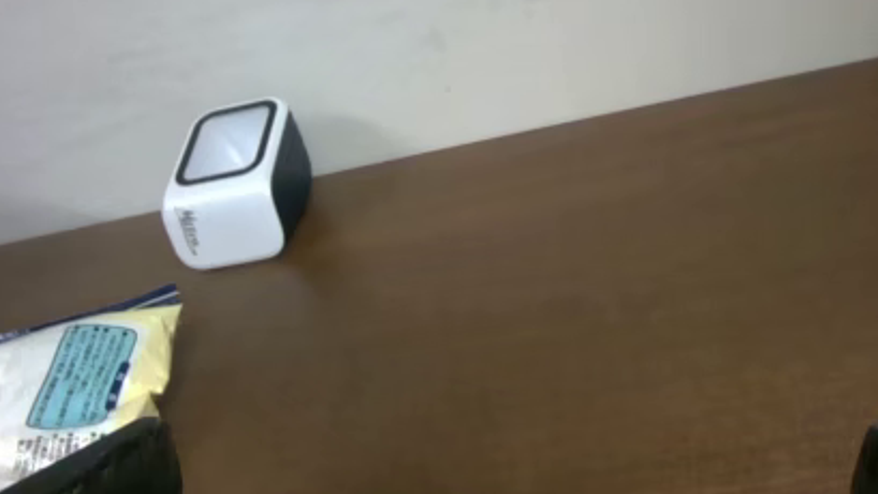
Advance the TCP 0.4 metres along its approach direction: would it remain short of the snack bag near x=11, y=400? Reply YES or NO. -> NO
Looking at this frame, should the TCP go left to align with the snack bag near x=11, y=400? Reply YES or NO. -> YES
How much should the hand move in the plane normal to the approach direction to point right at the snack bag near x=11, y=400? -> left by 0.245 metres; down by 0.156 metres
